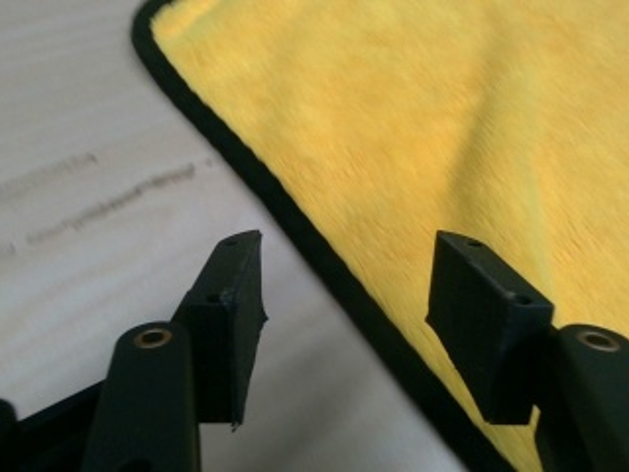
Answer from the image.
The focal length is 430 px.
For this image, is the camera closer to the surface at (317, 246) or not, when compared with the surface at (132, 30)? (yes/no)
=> Yes.
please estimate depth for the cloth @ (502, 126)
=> 192 mm.
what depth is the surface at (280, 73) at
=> 195 mm.
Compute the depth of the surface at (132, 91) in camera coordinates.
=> 181 mm.
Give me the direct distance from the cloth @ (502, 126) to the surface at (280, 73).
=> 103 mm.
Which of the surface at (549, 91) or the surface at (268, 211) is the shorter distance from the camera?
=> The surface at (268, 211).
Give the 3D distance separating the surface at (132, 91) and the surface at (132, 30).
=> 42 mm.
